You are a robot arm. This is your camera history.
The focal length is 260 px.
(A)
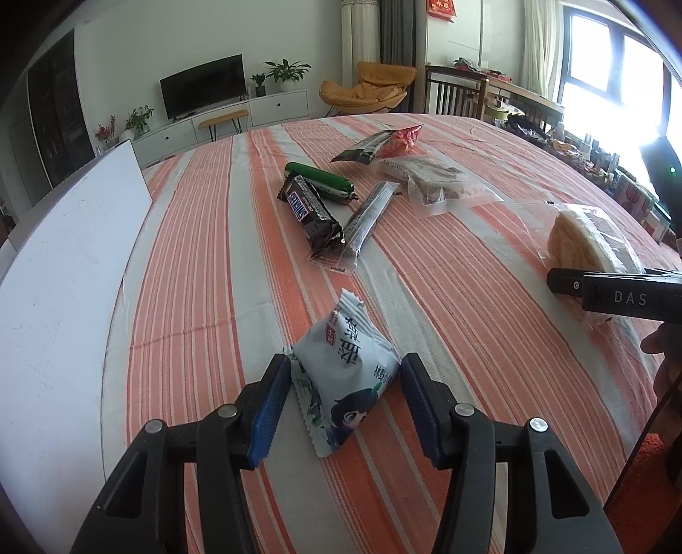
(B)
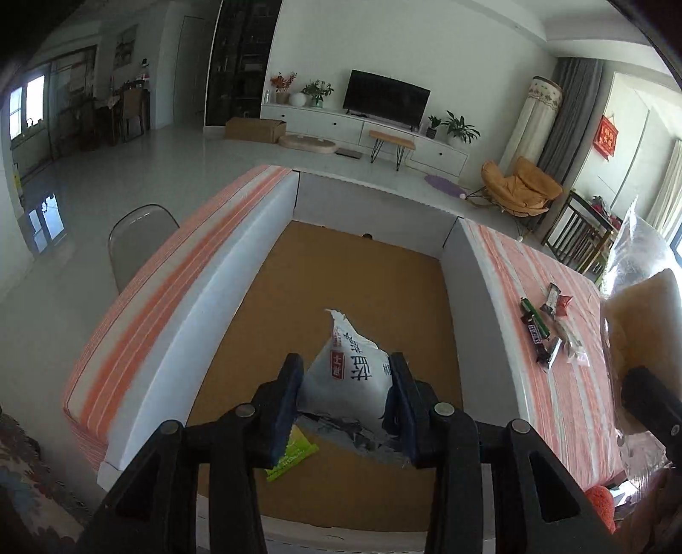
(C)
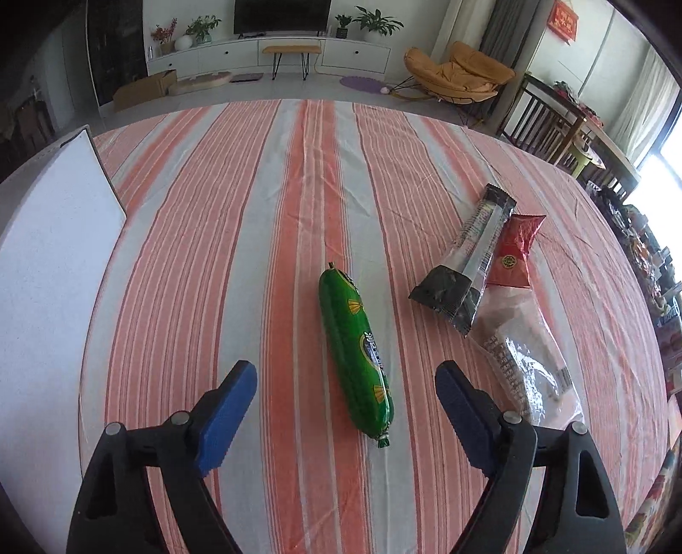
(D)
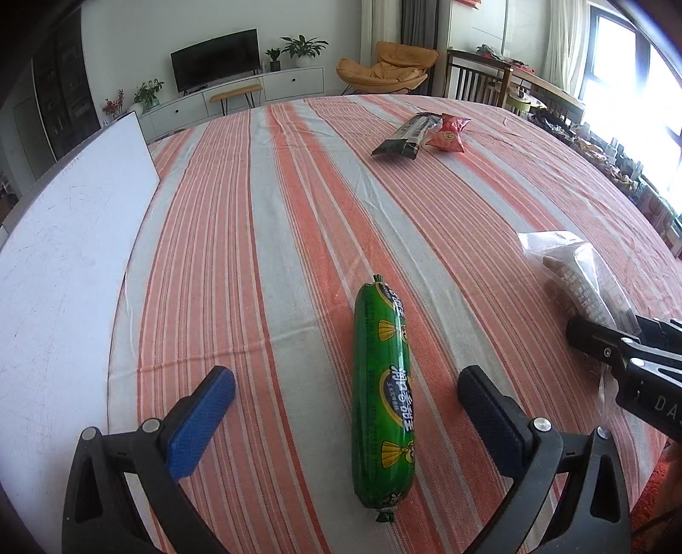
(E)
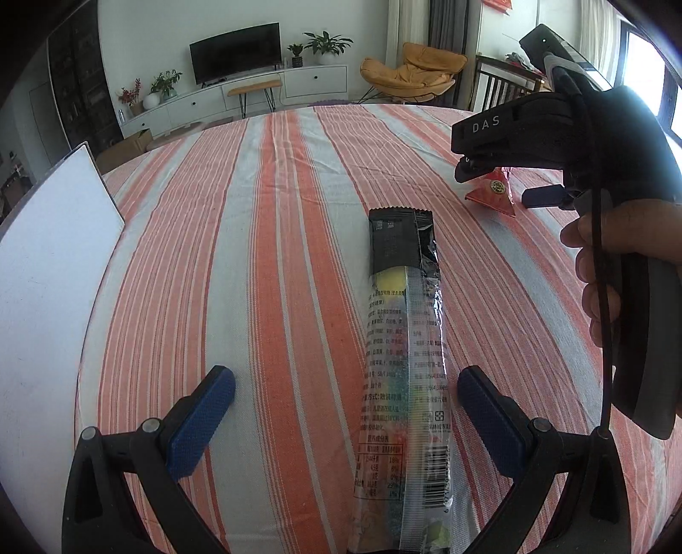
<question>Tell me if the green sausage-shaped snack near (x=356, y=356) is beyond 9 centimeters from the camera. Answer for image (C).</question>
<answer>yes</answer>
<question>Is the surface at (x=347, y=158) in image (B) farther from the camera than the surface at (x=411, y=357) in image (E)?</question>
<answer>yes</answer>
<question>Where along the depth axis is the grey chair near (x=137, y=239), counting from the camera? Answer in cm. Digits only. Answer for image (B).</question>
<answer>55.4</answer>
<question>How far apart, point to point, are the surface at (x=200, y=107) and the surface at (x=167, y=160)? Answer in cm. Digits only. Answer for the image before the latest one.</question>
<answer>242.0</answer>
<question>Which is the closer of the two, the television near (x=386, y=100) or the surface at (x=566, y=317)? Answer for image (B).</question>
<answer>surface at (x=566, y=317)</answer>
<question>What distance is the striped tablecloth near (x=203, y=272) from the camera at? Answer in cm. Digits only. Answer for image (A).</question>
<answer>17.5</answer>
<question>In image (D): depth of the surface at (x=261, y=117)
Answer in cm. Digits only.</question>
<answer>34.7</answer>
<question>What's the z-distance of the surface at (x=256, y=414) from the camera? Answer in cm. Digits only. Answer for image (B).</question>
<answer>6.9</answer>
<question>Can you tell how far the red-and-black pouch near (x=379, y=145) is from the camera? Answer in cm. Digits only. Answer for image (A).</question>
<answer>29.1</answer>
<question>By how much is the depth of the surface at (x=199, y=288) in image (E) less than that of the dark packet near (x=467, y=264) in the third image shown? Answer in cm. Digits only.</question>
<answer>2.6</answer>
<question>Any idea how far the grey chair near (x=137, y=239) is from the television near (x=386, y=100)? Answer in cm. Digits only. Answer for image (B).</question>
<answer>273.9</answer>
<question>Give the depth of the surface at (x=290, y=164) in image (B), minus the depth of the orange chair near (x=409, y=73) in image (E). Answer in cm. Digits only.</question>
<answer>63.2</answer>
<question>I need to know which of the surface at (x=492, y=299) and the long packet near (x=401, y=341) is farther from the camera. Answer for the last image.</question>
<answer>surface at (x=492, y=299)</answer>
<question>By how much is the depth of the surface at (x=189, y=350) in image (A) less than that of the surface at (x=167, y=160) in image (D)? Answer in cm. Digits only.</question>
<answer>14.6</answer>
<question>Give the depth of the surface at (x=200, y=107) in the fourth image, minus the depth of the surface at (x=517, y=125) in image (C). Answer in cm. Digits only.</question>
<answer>30.6</answer>
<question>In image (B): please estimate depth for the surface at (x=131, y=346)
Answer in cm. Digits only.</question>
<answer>21.9</answer>
